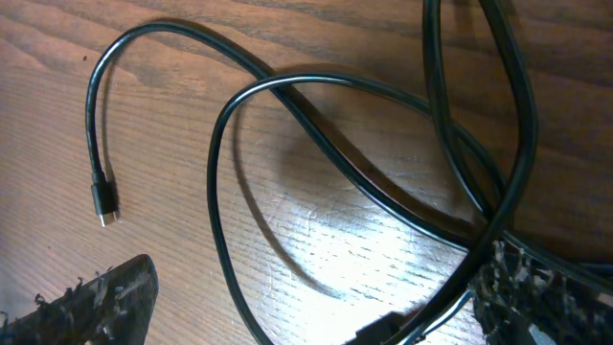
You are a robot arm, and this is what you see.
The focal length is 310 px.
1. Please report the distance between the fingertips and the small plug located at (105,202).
144 mm.
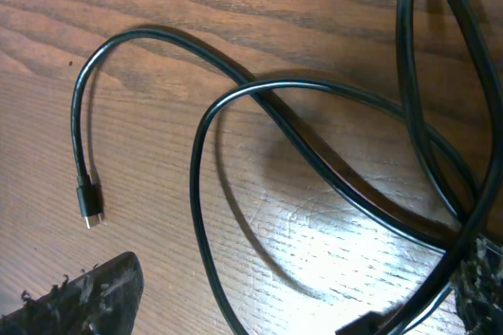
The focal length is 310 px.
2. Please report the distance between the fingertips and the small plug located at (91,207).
145 mm.
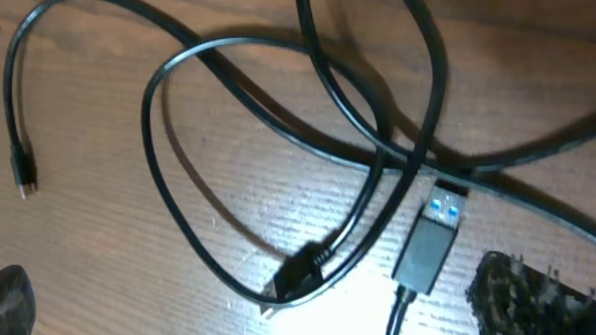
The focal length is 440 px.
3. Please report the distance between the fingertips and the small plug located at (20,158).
198 mm.
